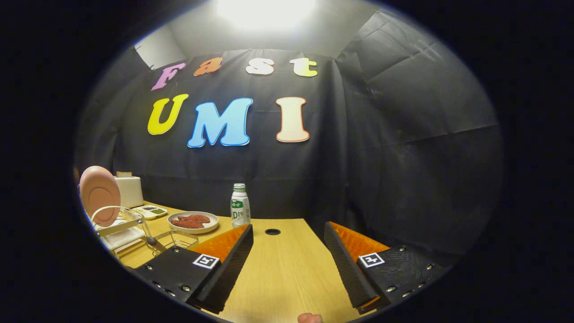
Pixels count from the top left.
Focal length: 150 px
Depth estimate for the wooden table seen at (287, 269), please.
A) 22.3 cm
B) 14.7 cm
A
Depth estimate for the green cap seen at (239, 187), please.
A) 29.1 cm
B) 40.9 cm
B
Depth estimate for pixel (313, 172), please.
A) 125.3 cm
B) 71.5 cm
B
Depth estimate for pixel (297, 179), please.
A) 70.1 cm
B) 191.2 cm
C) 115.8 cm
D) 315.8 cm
A
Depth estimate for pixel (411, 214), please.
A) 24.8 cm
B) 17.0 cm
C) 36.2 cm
C
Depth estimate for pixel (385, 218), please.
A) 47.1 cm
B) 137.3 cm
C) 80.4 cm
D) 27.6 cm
A
